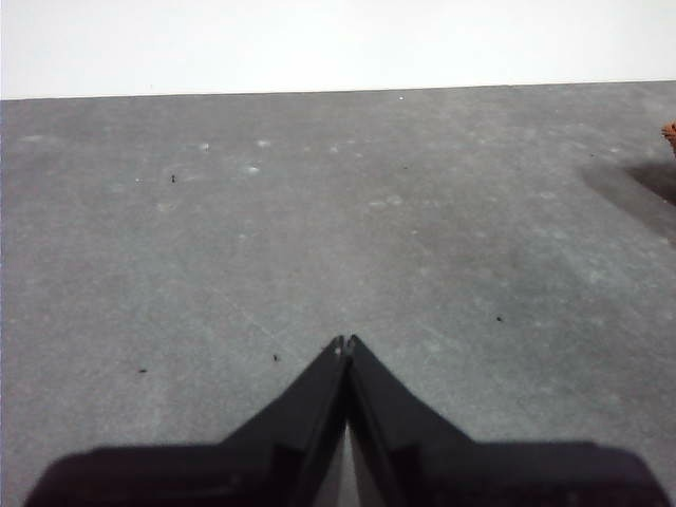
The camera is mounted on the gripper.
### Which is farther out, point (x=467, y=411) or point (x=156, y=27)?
point (x=156, y=27)

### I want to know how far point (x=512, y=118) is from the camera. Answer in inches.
25.5

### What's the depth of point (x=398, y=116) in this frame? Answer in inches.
25.3

